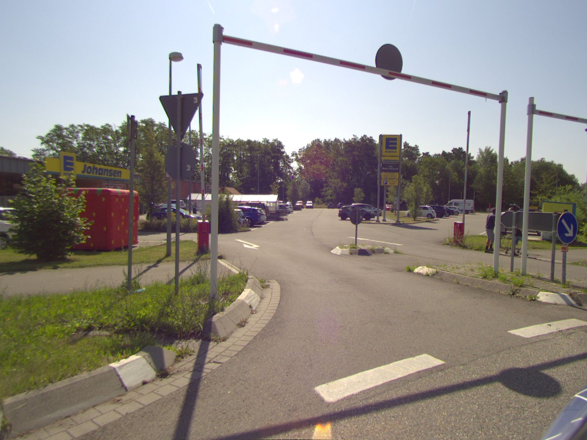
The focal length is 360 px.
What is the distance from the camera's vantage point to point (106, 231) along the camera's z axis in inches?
516

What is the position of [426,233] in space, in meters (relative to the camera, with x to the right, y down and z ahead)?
(8.46, 0.81, 23.18)

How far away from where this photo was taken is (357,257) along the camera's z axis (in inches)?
458

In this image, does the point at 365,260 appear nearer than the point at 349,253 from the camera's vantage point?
Yes

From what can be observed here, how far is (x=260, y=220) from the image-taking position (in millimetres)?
29768

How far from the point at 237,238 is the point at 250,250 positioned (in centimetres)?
577

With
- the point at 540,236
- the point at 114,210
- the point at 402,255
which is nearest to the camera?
the point at 402,255

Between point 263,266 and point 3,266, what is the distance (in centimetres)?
620

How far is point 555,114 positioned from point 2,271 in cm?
1309

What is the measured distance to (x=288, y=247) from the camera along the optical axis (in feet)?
47.3

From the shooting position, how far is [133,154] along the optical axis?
19.8 ft

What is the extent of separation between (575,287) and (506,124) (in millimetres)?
3350

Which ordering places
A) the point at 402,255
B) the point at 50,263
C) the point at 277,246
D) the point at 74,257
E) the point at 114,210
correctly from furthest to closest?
the point at 277,246 > the point at 114,210 > the point at 402,255 > the point at 74,257 > the point at 50,263

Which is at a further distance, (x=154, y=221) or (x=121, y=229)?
(x=154, y=221)

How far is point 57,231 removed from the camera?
996 cm

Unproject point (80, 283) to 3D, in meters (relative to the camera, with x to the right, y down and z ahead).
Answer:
(-3.93, 1.13, 6.72)

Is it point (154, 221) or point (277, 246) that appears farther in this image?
point (154, 221)

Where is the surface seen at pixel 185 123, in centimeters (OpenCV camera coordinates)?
(-176, -151, 593)

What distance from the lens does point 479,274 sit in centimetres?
785

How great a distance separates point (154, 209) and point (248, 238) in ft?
33.6

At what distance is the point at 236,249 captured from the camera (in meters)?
13.3

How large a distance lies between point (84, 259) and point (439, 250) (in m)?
12.3

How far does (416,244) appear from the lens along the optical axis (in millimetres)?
16492
